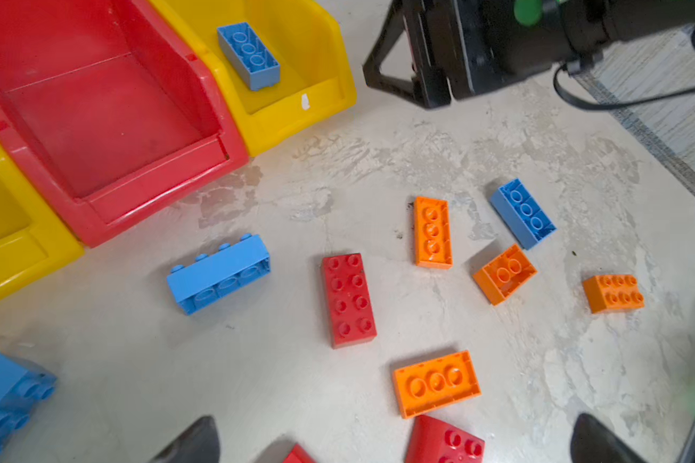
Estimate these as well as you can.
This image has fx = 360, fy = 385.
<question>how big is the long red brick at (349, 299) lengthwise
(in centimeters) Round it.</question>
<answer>Approx. 6cm</answer>
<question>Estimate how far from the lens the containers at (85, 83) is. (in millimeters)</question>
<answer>Approx. 300mm</answer>
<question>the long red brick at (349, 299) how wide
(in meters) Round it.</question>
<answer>Approx. 0.03m</answer>
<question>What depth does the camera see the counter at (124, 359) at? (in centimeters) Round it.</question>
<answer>Approx. 23cm</answer>
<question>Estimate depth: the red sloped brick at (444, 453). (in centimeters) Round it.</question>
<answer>Approx. 24cm</answer>
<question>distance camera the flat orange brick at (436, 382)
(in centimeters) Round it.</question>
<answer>Approx. 27cm</answer>
